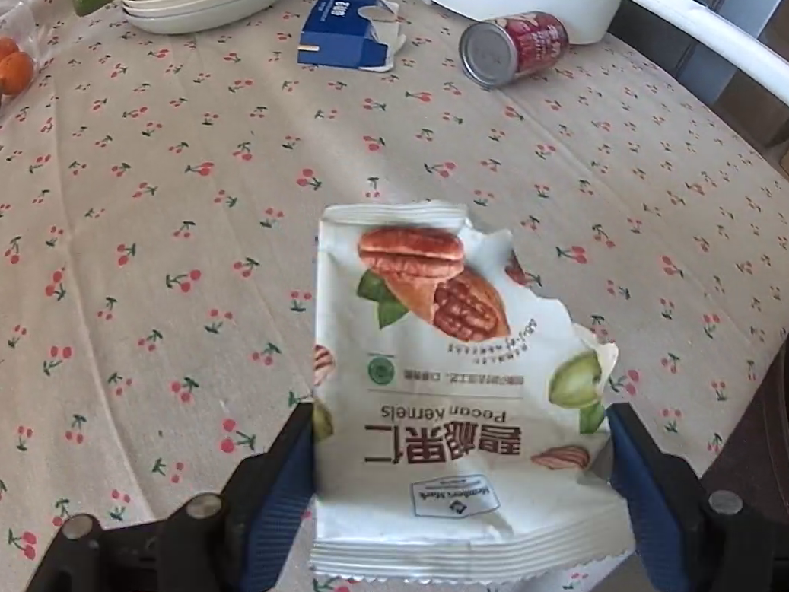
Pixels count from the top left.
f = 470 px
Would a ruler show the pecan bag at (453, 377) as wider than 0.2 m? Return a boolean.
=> false
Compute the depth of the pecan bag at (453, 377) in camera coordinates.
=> 4.3 in
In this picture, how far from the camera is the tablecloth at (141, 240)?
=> 7.7 in
